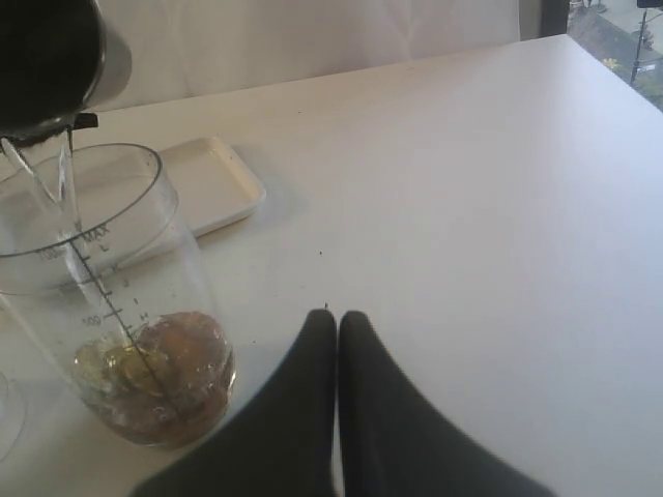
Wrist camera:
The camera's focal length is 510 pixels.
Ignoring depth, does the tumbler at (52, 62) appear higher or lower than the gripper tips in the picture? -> higher
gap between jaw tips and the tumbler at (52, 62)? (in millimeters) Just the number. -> 172
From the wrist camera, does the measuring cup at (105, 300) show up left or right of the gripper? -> left
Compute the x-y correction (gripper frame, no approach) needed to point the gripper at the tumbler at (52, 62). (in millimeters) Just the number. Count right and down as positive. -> -111, -62
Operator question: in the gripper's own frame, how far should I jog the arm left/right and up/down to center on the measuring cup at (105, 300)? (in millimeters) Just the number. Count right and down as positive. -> -92, 29
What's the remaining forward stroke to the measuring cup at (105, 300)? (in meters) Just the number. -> 0.086
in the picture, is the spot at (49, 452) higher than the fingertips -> no
